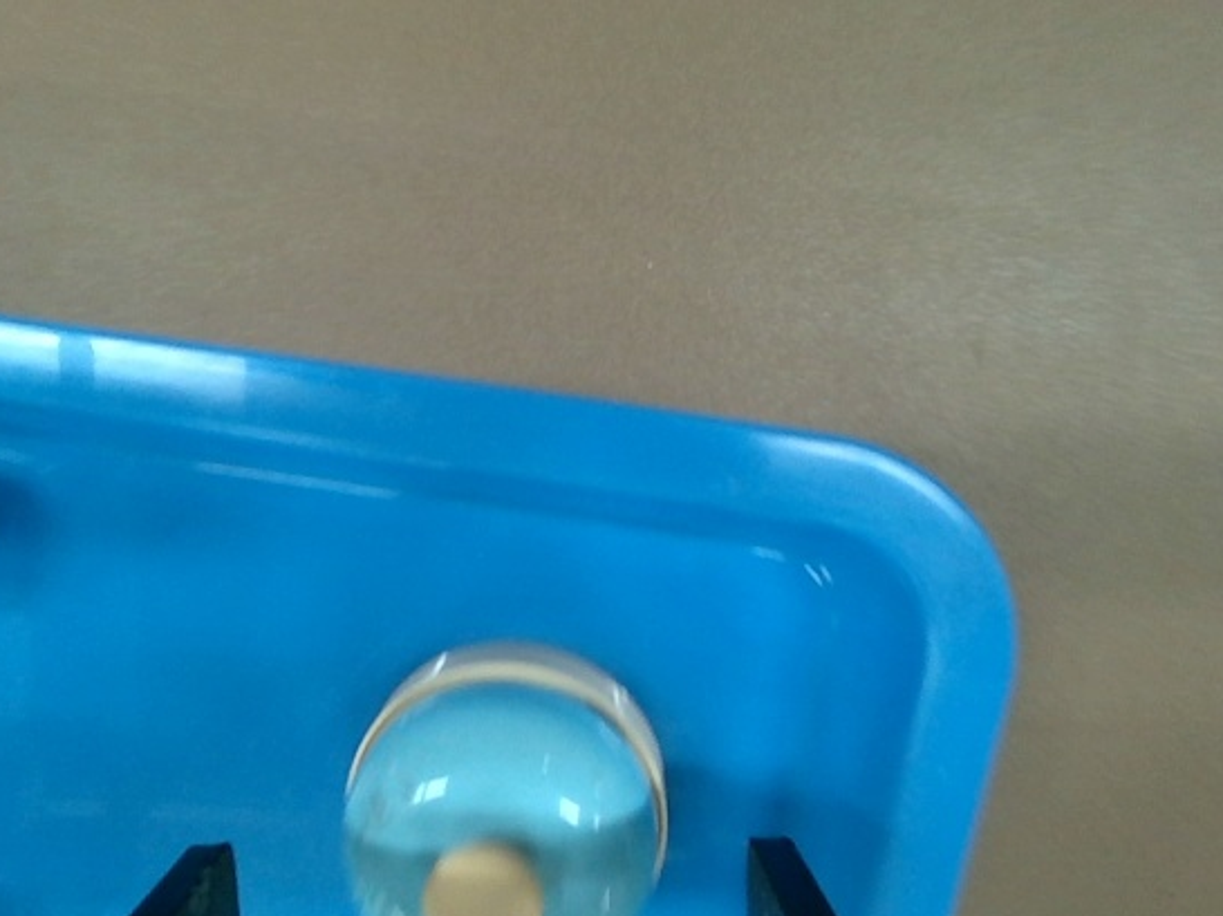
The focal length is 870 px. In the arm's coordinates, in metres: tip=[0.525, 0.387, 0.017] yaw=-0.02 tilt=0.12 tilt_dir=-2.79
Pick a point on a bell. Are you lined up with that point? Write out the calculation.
Bell: at (509, 818)
Going straight down, the gripper lands at: (492, 856)
Offset right in the picture: about 0.006 m
Offset up in the picture: about 0.015 m
Picture right, in the arm's axes = (cos(yaw), sin(yaw)) = (cos(-0.02), sin(-0.02)) = (1.000, -0.020)
Picture up, in the arm's axes = (-sin(yaw), cos(yaw)) = (0.020, 1.000)
Move = offset right * picture right + offset up * picture up = 0.006 * (1.000, -0.020) + 0.015 * (0.020, 1.000) = (0.006, 0.015) m
Goal = tip + move = (0.525, 0.387) + (0.006, 0.015) = (0.531, 0.402) m
Distance to move = sqrt(0.006^2 + 0.015^2) = 0.016 m
Lined up (within 0.02 m)? 0.016 < 0.02, so yes
